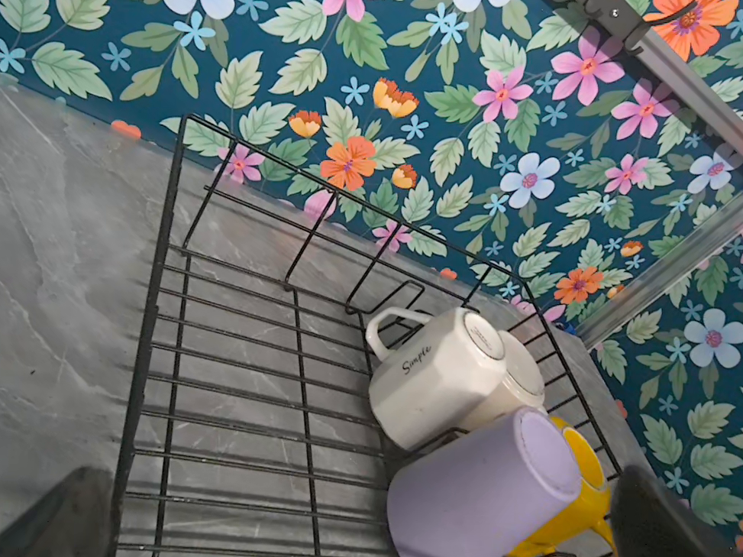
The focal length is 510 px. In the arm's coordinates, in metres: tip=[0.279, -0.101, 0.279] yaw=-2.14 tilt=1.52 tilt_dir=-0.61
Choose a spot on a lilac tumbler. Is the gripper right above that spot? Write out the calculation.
Lilac tumbler: pixel (486, 490)
Spot straight below the gripper: below the picture
Offset right in the picture ≈ 0.207 m
Offset up in the picture ≈ 0.148 m
Picture right, in the arm's axes = (cos(yaw), sin(yaw)) = (cos(-2.14), sin(-2.14)) = (-0.539, -0.842)
Picture up, in the arm's axes = (-sin(yaw), cos(yaw)) = (0.842, -0.539)
Move = offset right × picture right + offset up × picture up = 0.207 × (-0.539, -0.842) + 0.148 × (0.842, -0.539) = (0.013, -0.254) m
New position = tip + move = (0.279, -0.101) + (0.013, -0.254) = (0.292, -0.355) m
Distance to move = √(0.013² + (-0.254)²) = 0.254 m
Lined up (within 0.02 m)? 0.254 ≥ 0.02, so no
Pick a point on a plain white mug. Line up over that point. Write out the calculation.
Plain white mug: pixel (434, 378)
Spot straight below the gripper: below the picture
Offset right in the picture ≈ 0.188 m
Offset up in the picture ≈ 0.237 m
Picture right, in the arm's axes = (cos(yaw), sin(yaw)) = (cos(-2.14), sin(-2.14)) = (-0.539, -0.842)
Picture up, in the arm's axes = (-sin(yaw), cos(yaw)) = (0.842, -0.539)
Move = offset right × picture right + offset up × picture up = 0.188 × (-0.539, -0.842) + 0.237 × (0.842, -0.539) = (0.098, -0.286) m
New position = tip + move = (0.279, -0.101) + (0.098, -0.286) = (0.377, -0.387) m
Distance to move = √(0.098² + (-0.286)²) = 0.302 m
Lined up before the move (within 0.02 m)? 0.302 ≥ 0.02, so no
